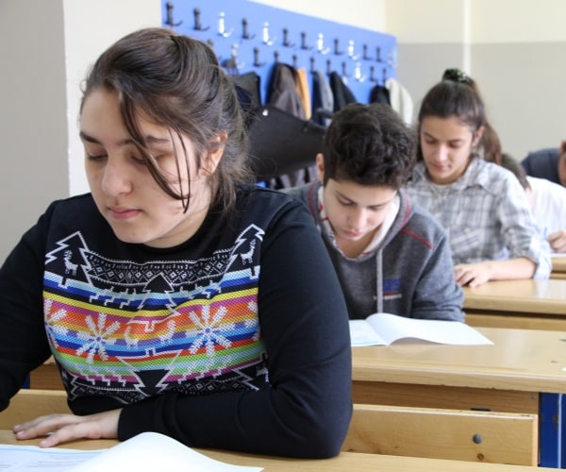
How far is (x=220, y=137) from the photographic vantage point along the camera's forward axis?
1240 mm

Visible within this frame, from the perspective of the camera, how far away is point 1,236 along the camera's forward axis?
2.73 m

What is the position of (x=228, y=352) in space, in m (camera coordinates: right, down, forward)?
(-0.08, 0.17, 1.25)

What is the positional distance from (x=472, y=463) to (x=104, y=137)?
24.2 inches

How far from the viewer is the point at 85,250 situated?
1313mm

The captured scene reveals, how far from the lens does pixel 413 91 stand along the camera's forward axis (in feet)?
19.5

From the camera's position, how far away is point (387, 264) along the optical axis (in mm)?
2160

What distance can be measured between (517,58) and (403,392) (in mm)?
4717

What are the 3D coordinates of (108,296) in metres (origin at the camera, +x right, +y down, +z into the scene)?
(-0.26, 0.09, 1.28)

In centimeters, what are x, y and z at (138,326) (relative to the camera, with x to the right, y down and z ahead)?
(-21, 13, 125)

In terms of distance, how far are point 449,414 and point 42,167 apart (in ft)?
5.68

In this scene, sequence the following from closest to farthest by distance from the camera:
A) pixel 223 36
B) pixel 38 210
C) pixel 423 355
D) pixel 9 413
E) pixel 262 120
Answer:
1. pixel 9 413
2. pixel 423 355
3. pixel 38 210
4. pixel 262 120
5. pixel 223 36

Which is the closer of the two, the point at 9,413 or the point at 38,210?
the point at 9,413

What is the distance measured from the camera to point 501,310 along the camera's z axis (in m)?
2.41

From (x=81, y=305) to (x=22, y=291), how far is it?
97 millimetres

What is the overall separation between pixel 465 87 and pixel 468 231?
515 millimetres

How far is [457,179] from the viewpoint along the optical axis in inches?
122

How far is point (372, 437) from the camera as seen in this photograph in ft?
4.40

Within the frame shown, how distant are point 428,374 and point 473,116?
5.32 feet

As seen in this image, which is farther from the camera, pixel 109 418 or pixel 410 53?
pixel 410 53

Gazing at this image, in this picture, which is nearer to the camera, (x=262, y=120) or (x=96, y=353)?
(x=96, y=353)

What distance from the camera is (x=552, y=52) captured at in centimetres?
582

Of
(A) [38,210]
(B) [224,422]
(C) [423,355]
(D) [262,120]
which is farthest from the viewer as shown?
(D) [262,120]
